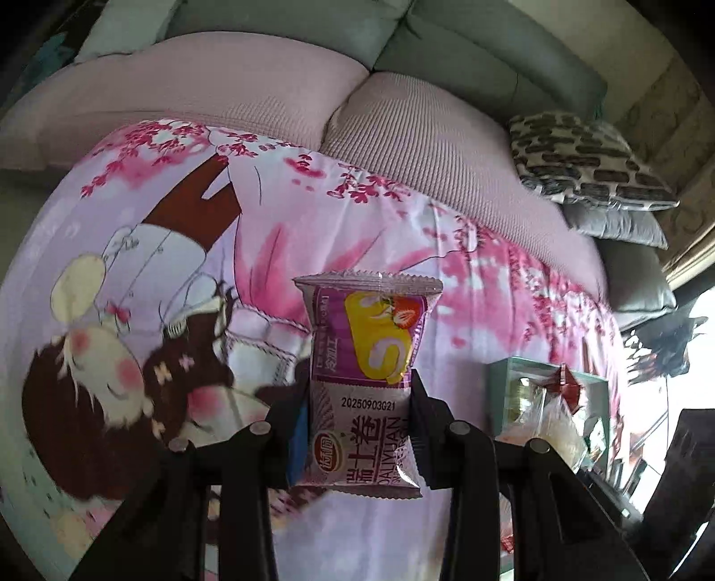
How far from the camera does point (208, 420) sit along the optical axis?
0.518 ft

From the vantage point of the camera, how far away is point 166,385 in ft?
0.505

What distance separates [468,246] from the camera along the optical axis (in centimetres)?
31.4

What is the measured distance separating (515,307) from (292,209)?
0.920 ft

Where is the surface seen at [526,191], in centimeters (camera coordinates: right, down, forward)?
(32.9, -22.3, 42.1)

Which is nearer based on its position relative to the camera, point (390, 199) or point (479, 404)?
point (479, 404)

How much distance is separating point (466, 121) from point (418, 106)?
12.7cm

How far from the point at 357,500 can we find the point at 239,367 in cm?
13.2

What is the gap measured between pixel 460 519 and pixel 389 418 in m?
0.053

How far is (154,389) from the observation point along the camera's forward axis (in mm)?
149

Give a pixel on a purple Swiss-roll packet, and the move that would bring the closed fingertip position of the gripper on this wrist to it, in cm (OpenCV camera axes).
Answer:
[364, 385], offset (0.3, -0.7, -3.4)

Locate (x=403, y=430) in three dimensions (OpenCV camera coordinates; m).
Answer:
(0.018, 0.046, 0.096)

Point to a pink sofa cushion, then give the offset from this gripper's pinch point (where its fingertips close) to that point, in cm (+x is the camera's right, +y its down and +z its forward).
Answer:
(250,85), offset (-18.2, -41.8, 20.1)

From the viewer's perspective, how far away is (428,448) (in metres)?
0.075

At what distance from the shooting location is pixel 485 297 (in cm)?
28.8

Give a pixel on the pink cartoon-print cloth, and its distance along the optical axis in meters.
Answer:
(134, 268), 0.164 meters

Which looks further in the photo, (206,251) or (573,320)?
(573,320)

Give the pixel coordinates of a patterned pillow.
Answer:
(581, 161)

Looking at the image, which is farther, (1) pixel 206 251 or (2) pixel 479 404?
(2) pixel 479 404

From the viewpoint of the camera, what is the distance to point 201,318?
17.8 cm

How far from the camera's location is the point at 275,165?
0.849ft
